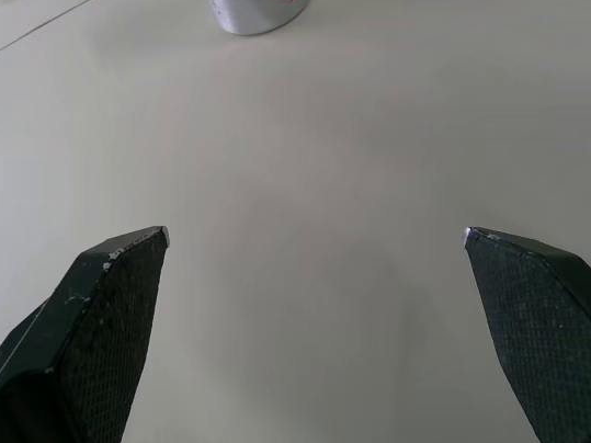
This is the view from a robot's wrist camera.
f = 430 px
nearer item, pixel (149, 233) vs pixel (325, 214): pixel (149, 233)
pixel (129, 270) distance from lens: 0.08 m
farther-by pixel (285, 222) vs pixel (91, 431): 0.07 m
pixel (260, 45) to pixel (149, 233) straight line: 0.12 m
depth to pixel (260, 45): 0.19 m
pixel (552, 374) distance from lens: 0.07 m
